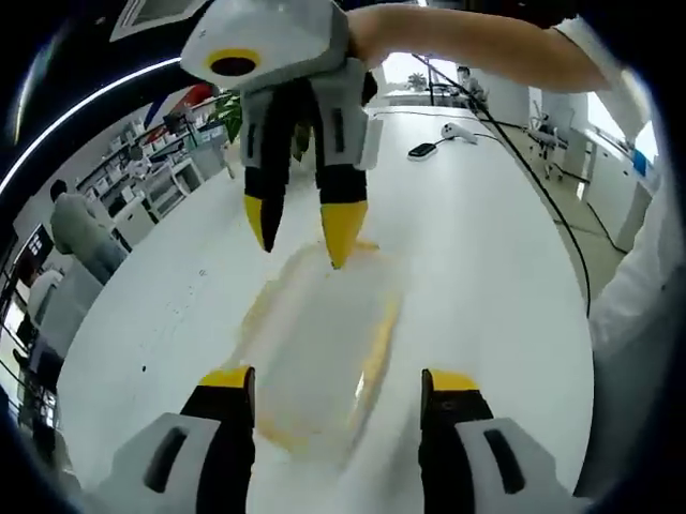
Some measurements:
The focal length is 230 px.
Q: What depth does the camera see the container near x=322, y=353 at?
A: roughly 0.223 m
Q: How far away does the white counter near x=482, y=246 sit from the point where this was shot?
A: roughly 0.273 m
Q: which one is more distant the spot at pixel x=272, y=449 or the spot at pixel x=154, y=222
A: the spot at pixel x=154, y=222
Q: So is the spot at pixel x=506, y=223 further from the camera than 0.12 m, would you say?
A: yes
